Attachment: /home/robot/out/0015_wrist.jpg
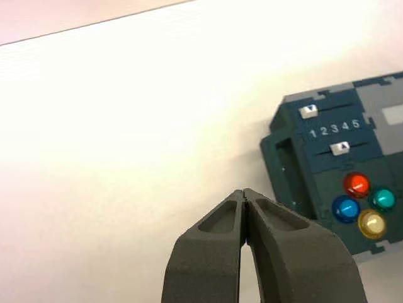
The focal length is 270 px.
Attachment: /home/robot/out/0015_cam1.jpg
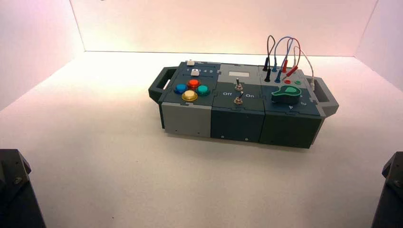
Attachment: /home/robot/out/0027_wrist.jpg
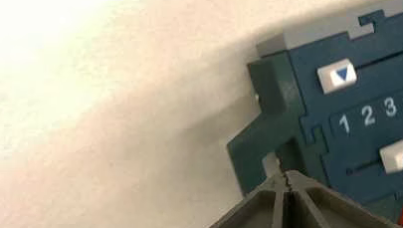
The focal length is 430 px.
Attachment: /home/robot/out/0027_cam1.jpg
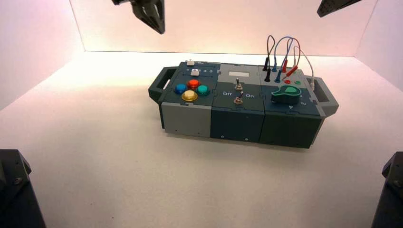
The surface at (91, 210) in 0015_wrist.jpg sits 41.1 cm from the camera.
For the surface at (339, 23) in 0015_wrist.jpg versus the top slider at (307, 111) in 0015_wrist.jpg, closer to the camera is the top slider at (307, 111) in 0015_wrist.jpg.
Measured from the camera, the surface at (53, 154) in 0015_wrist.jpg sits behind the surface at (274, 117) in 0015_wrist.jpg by 5.8 cm.
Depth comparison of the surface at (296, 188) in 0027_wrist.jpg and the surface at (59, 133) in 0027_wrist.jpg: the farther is the surface at (59, 133) in 0027_wrist.jpg.
